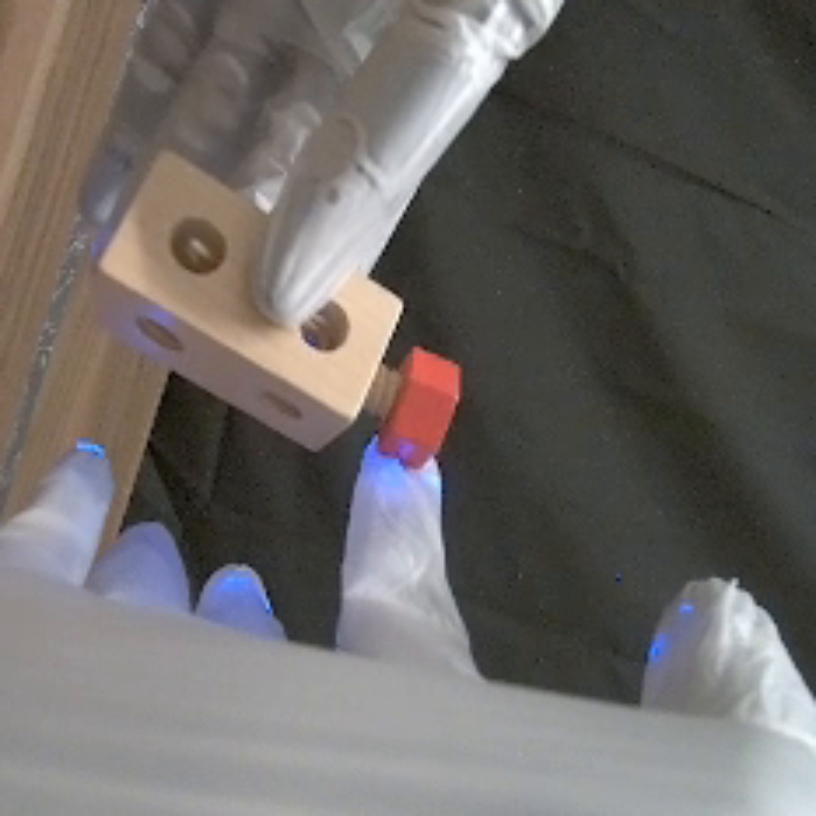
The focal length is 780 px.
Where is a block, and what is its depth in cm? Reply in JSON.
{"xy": [243, 302], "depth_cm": 14.1}
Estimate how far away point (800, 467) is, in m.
0.667
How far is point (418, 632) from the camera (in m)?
0.114
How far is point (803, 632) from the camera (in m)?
0.671
